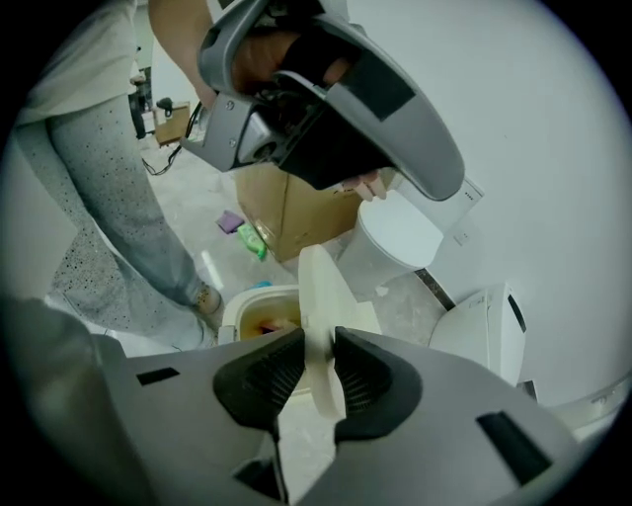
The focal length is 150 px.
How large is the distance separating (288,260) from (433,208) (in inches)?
32.15

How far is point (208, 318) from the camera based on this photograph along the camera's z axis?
1.801ft

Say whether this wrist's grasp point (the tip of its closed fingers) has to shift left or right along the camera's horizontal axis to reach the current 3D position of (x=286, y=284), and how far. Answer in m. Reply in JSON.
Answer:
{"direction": "left", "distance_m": 0.162}

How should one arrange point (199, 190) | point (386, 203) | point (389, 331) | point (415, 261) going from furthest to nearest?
point (199, 190) → point (389, 331) → point (386, 203) → point (415, 261)

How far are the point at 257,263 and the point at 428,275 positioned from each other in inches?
47.22

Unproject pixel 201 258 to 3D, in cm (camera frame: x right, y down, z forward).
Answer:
(-64.4, 3.1, 68.6)

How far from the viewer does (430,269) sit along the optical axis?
96.8 centimetres

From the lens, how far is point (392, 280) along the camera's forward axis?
0.974 meters

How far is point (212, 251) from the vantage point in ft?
2.379

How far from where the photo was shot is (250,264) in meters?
0.746

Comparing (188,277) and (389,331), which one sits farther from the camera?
(389,331)

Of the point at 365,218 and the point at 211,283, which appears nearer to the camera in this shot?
the point at 365,218

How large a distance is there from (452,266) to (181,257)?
1.485 m

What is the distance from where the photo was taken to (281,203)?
486mm

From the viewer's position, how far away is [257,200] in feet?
2.006

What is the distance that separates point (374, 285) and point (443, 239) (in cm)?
61.3

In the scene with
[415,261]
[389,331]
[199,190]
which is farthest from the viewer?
[199,190]

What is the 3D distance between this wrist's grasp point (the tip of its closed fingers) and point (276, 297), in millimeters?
214

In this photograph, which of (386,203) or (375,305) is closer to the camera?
(386,203)

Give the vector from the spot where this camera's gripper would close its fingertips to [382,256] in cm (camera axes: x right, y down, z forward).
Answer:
(21.9, -4.0, 37.2)

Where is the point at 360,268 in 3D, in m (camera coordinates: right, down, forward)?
(0.183, 0.070, 0.644)

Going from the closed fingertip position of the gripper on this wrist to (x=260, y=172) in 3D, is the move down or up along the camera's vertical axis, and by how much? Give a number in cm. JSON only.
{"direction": "up", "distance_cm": 35.0}

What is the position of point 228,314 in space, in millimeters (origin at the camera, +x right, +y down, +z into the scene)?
(-171, 117, 241)

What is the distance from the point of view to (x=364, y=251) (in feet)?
1.812

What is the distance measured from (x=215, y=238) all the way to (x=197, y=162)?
1.136m

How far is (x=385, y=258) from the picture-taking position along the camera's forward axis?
475 mm

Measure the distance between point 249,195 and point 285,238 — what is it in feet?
0.962
